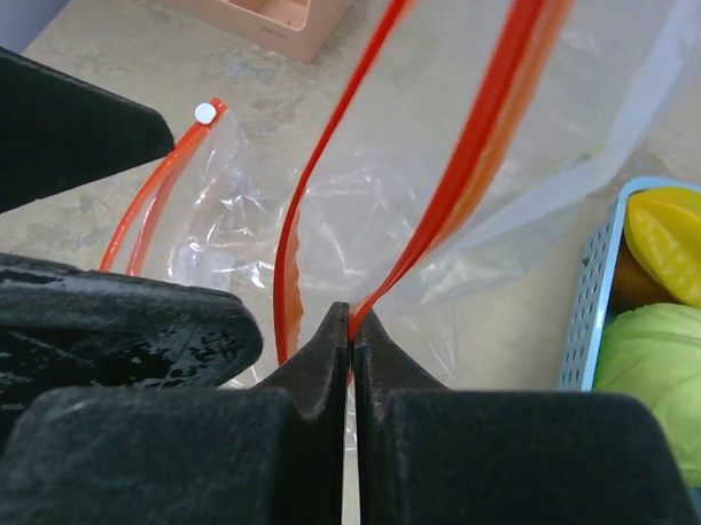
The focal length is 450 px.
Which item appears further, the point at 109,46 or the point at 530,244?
the point at 109,46

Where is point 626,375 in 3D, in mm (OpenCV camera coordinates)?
(147, 60, 235)

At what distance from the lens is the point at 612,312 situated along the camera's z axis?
1.049 feet

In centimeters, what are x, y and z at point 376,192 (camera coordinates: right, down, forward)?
(2.3, -6.1, 39.0)

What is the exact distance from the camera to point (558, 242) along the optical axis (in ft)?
1.188

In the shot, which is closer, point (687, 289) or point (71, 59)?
point (687, 289)

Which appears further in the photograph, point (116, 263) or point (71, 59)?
point (71, 59)

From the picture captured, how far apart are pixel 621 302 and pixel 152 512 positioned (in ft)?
1.138

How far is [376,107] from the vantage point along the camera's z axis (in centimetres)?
41.6

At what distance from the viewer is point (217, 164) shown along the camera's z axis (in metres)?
0.413

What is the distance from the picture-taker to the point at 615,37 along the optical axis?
41.6 centimetres

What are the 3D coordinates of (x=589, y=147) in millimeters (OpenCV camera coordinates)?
(207, -100, 386)

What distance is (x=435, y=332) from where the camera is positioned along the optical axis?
1.148 feet

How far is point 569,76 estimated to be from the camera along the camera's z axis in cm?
40.7

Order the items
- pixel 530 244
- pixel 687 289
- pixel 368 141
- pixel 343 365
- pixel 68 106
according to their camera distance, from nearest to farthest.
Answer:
pixel 343 365
pixel 68 106
pixel 687 289
pixel 530 244
pixel 368 141

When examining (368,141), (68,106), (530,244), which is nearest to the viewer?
(68,106)

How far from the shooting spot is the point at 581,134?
38.9cm

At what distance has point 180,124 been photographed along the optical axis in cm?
43.0

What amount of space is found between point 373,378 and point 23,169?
0.364 feet

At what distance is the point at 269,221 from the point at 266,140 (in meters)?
0.082

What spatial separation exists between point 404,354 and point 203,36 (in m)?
0.471
